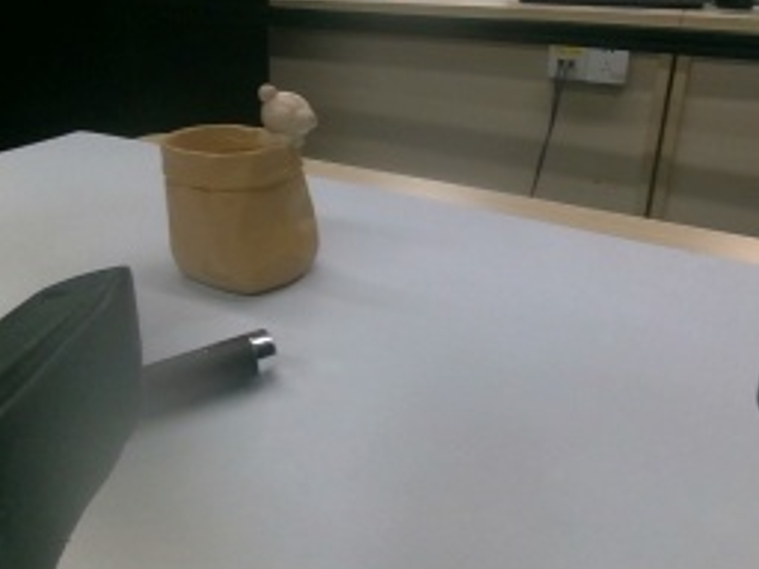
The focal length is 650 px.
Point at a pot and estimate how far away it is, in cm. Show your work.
Location: (241, 205)
Edge pixels: (168, 193), (310, 189)
Size in pixels = √((310 - 168)² + (193 - 189)²) = 142 px
True size ≈ 7.6 cm
Depth = focal length · true size / size in pixels = 650 · 7.6 / 142 = 34.8 cm
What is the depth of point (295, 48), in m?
1.784
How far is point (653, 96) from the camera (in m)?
1.396
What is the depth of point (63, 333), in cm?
7.1
